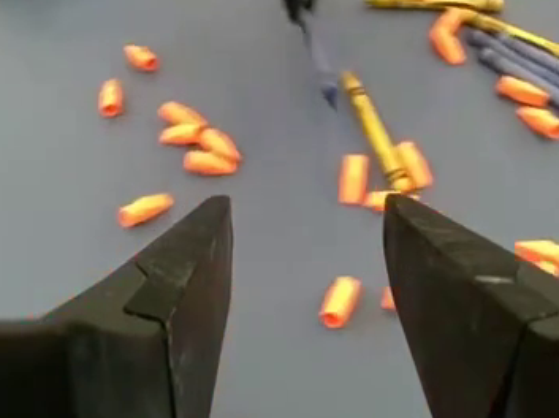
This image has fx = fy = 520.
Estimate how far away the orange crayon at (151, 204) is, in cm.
26.5
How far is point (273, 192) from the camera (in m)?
0.273
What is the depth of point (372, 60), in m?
0.326
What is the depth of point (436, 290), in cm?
8.1
